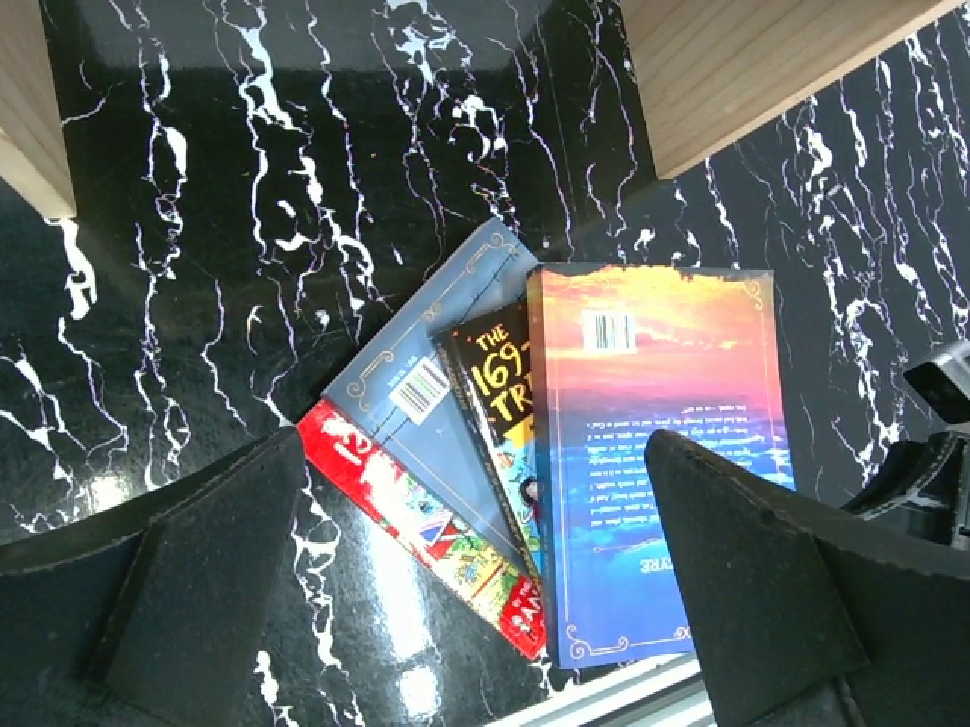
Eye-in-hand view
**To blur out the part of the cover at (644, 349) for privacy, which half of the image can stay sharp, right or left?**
Left

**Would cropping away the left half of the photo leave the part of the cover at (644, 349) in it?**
Yes

